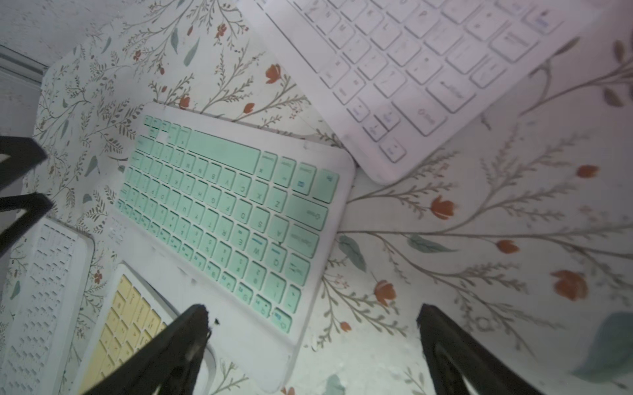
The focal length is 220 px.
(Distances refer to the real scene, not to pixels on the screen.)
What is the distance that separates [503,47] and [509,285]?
0.113m

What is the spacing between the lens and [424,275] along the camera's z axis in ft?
0.388

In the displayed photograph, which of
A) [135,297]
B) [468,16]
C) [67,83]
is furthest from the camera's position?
[67,83]

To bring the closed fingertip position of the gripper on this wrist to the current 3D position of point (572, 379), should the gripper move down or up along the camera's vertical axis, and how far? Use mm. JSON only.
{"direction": "down", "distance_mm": 21}

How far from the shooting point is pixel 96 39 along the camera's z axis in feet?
1.102

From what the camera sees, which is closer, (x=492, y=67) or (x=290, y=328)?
(x=492, y=67)

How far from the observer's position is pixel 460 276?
0.112 metres

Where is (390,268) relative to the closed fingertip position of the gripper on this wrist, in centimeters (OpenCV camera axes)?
(4.3, -1.1, 3.1)

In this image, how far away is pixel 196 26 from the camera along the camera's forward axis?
0.234 meters

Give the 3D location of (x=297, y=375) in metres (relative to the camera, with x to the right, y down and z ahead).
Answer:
(-0.010, 0.106, 0.138)

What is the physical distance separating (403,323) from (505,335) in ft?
0.144

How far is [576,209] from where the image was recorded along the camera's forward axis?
98 mm

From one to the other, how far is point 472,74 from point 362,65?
2.53 inches

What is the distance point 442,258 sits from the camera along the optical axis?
11.6cm

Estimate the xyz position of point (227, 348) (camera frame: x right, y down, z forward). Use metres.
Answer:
(-0.064, 0.107, 0.163)

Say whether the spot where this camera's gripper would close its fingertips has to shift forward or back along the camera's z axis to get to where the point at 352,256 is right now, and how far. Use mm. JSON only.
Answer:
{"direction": "forward", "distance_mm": 40}

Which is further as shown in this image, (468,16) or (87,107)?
(87,107)

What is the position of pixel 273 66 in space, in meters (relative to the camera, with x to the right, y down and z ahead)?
(-0.033, -0.098, 0.182)

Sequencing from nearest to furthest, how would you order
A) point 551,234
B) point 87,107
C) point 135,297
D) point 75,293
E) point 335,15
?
point 551,234, point 335,15, point 135,297, point 75,293, point 87,107

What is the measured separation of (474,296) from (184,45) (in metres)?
0.322

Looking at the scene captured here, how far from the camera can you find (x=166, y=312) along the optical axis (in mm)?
193

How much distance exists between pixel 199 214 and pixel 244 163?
60 mm

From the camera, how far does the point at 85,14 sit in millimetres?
350

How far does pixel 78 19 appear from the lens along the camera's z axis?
0.356m

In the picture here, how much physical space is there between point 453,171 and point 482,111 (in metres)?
0.033

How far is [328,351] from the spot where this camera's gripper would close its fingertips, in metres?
0.054

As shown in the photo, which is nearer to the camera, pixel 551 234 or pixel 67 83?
pixel 551 234
